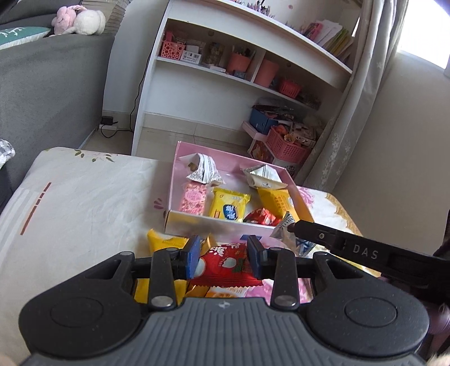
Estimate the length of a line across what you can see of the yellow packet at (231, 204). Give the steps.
True size ≈ 5.4 cm
Edges: (212, 201), (245, 207)
Size in the image = √((245 − 212)² + (207 − 201)²) = 34 px
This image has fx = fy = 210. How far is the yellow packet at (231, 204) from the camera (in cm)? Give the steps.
Depth = focal length × true size / size in the image = 210 × 5.4 / 34 = 33.4 cm
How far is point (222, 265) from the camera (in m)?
0.133
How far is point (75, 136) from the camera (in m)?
0.646
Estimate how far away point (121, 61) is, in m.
0.834
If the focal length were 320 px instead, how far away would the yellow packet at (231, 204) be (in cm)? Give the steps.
Depth = focal length × true size / size in the image = 320 × 5.4 / 34 = 50.8 cm
